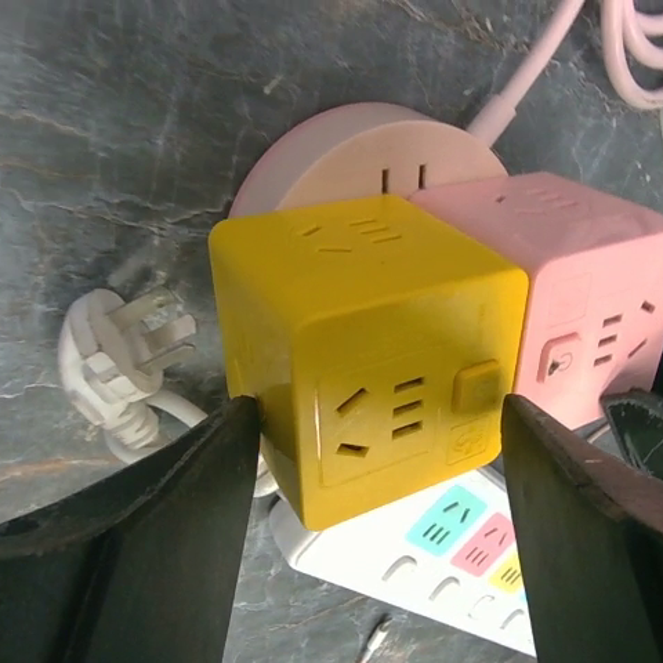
If the photo were rotated 180 degrees, would the pink socket cube at pixel column 598, row 249 be to the right or left of the yellow cube at pixel column 370, row 303?
Left
Reading the image from its right edge, does the pink socket cube at pixel column 598, row 249 come later than the yellow cube at pixel column 370, row 303?
No
